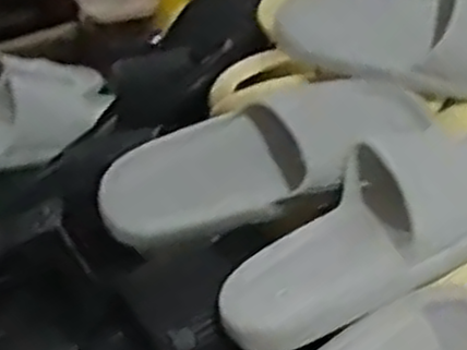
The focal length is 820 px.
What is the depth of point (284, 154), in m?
0.656
